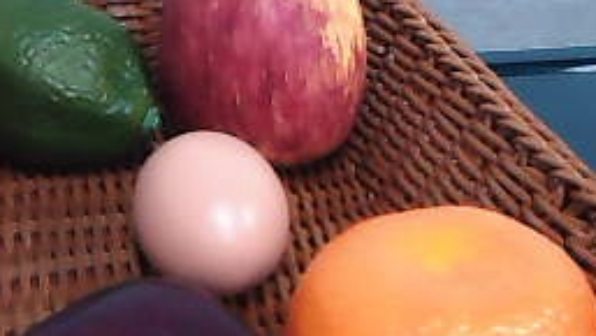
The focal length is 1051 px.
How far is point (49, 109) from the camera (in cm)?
32.9
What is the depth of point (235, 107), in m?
0.340
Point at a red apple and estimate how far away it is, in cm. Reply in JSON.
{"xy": [263, 54], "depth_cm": 33.5}
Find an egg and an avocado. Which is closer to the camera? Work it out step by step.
Egg: pixel (209, 209), depth ≈ 28.9 cm
Avocado: pixel (31, 70), depth ≈ 32.7 cm
Comparison: 28.9 < 32.7
Closer to the camera: egg
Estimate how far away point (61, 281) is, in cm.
31.0
